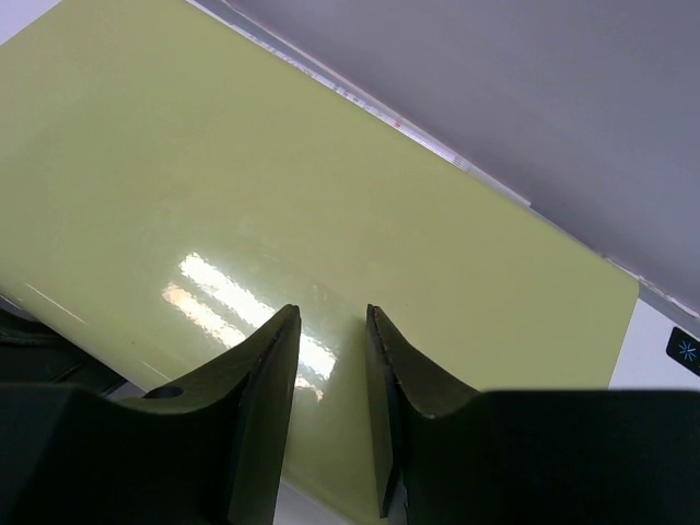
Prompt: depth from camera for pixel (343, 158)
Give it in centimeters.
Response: About 17.3 centimeters.

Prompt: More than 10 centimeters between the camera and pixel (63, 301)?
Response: Yes.

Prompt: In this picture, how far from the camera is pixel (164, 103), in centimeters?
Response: Pixel (164, 103) sits about 16.7 centimeters away.

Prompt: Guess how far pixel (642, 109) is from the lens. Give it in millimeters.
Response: About 318 millimeters from the camera.

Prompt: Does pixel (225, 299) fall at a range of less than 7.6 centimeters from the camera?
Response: No.

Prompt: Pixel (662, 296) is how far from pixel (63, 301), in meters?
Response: It comes to 0.519 meters.

